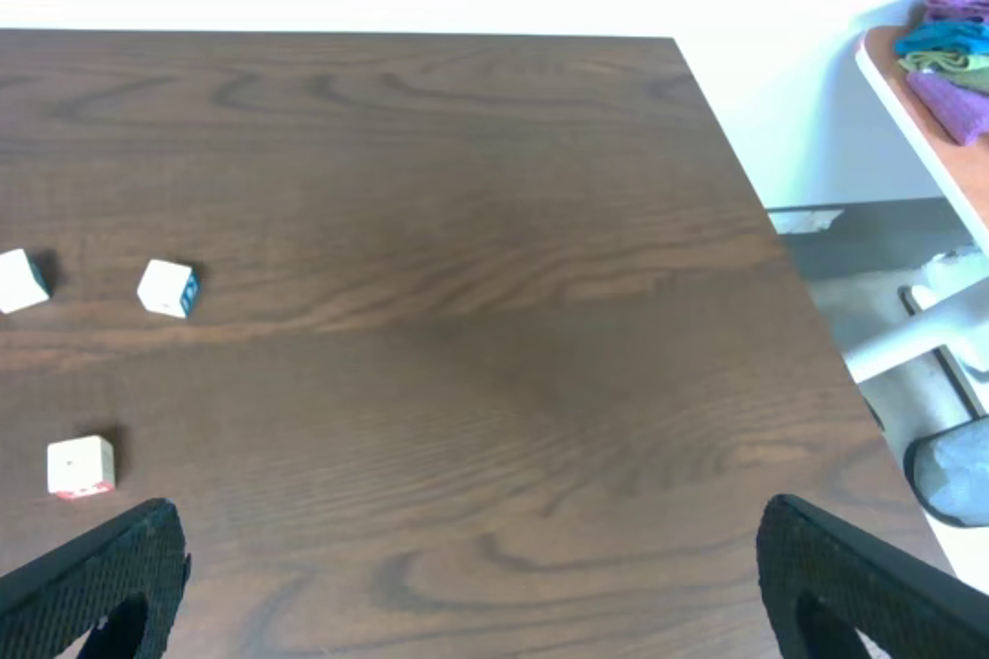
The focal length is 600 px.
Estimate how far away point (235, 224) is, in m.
0.508
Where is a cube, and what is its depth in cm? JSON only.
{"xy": [167, 290], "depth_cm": 44.0}
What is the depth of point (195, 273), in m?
0.480
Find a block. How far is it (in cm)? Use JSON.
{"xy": [10, 275], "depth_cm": 41.9}
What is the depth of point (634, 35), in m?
0.749
